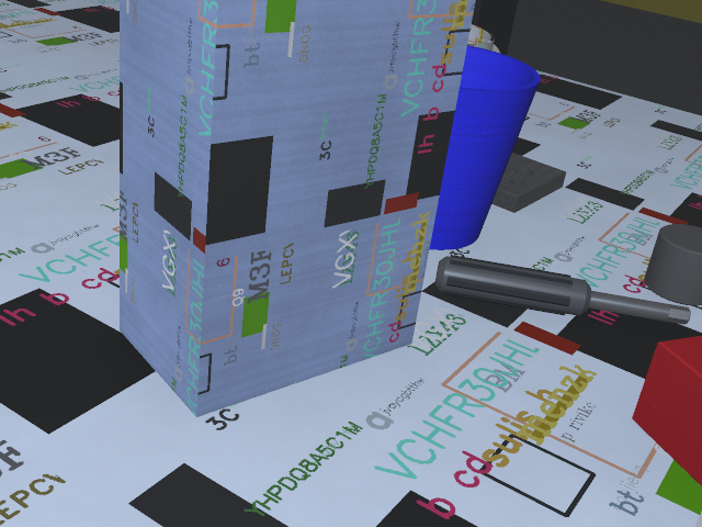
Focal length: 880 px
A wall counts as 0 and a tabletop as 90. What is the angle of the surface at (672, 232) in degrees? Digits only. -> 90
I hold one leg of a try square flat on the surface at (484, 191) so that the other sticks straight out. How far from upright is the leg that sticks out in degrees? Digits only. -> 81
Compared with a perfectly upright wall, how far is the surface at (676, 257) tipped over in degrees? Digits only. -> 0
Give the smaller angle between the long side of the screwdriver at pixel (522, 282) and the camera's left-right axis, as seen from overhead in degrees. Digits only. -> 8
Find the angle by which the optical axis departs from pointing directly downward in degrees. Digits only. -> 62
